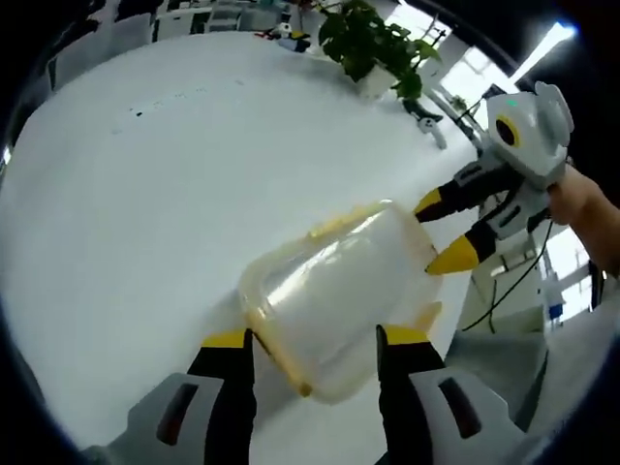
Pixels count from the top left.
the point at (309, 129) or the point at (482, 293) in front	point at (309, 129)
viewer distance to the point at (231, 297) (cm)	17
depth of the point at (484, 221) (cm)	13
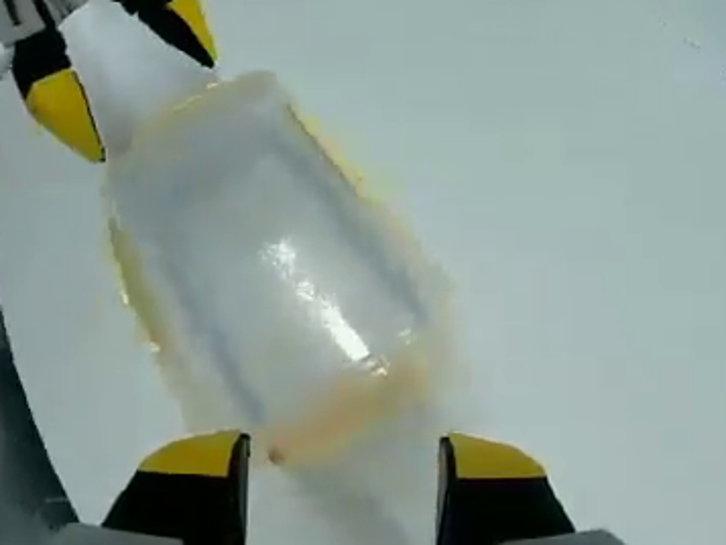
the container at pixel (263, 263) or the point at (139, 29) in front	container at pixel (263, 263)
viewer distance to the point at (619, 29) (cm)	27
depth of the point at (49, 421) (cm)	23
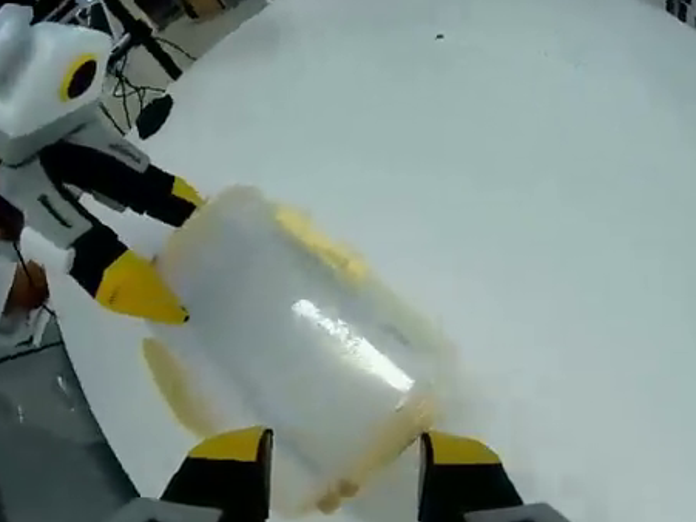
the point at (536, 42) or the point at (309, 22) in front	point at (536, 42)
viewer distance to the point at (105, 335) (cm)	28
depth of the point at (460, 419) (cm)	17
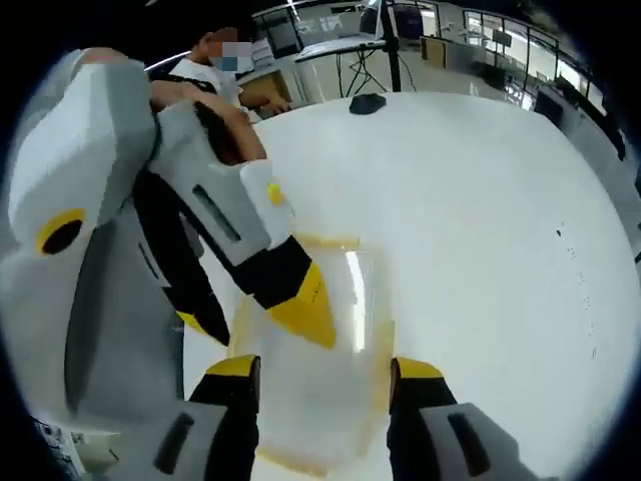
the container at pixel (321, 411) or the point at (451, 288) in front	container at pixel (321, 411)
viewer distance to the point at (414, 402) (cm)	6
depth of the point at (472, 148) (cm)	28
